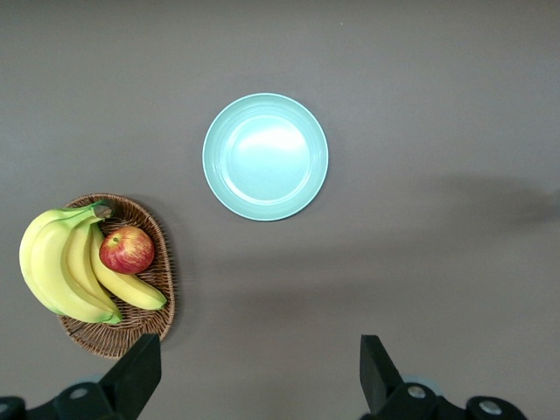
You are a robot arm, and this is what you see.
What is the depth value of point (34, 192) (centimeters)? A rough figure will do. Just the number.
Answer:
57
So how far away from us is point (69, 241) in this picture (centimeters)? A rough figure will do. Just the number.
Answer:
49
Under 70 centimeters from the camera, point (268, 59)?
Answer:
Yep
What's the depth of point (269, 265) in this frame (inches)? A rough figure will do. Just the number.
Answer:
23
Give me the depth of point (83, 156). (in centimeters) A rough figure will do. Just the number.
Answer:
56
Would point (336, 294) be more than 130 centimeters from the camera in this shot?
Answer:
Nope
